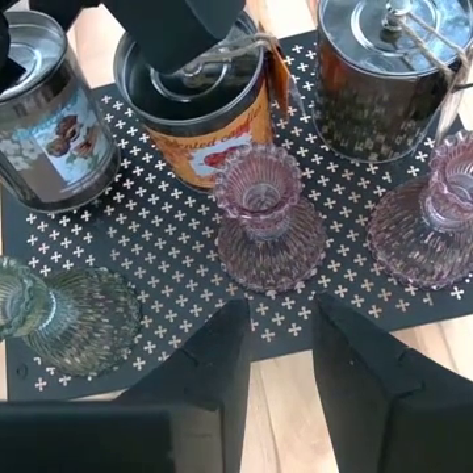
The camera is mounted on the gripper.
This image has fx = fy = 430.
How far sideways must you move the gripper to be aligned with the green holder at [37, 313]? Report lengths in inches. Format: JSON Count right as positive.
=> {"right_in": -4.2}
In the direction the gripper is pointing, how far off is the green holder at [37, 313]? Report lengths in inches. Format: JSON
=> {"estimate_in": 3.0}
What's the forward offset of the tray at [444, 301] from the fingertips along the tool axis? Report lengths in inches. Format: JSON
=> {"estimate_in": 4.8}
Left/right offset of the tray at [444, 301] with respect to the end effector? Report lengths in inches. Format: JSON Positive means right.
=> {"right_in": 4.2}
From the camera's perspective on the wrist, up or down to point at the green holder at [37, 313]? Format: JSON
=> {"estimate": "down"}
